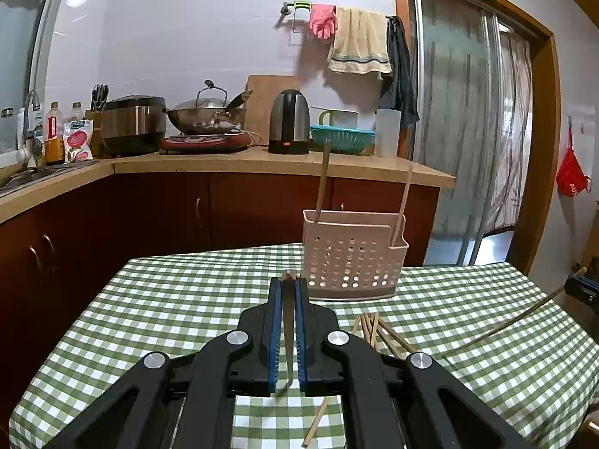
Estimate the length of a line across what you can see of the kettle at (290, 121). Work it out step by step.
True size ≈ 14.3 cm
Edges: (269, 121), (310, 122)
Size in the image = √((310 − 269)² + (122 − 121)²) = 41 px
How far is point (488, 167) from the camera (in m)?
1.423
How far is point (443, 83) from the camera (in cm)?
136.6
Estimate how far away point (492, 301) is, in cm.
42.5
